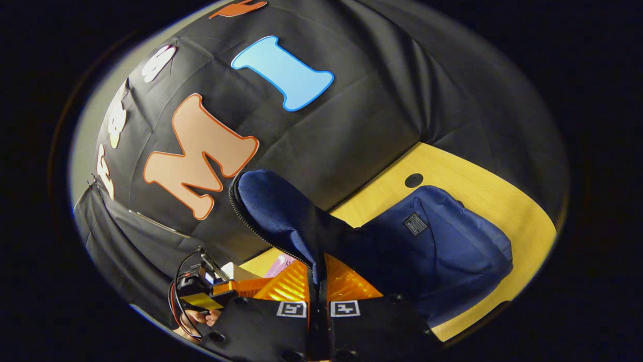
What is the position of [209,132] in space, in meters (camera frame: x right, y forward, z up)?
(-0.302, 0.358, 0.151)

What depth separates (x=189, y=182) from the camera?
0.393 meters

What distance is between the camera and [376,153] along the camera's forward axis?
481 mm

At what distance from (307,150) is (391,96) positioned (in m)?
0.316

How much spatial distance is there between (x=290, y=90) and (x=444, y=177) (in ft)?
1.508

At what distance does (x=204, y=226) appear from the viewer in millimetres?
477

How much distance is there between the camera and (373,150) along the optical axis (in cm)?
47.7

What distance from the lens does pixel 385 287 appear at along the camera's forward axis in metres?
0.192

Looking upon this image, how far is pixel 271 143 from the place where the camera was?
413 mm

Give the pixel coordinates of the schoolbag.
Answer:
[442, 248]

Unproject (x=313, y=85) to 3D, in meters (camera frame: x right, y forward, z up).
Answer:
(-0.018, 0.367, 0.283)

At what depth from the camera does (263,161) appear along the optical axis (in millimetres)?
428

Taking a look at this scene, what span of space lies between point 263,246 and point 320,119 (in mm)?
575

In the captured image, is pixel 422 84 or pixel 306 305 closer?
pixel 306 305

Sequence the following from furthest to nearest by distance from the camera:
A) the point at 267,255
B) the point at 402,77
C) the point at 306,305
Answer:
the point at 267,255 → the point at 402,77 → the point at 306,305

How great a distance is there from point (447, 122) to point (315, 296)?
67.4 centimetres

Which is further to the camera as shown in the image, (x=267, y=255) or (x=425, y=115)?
(x=267, y=255)

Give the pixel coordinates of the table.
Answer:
(505,202)

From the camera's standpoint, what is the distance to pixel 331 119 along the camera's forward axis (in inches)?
16.26
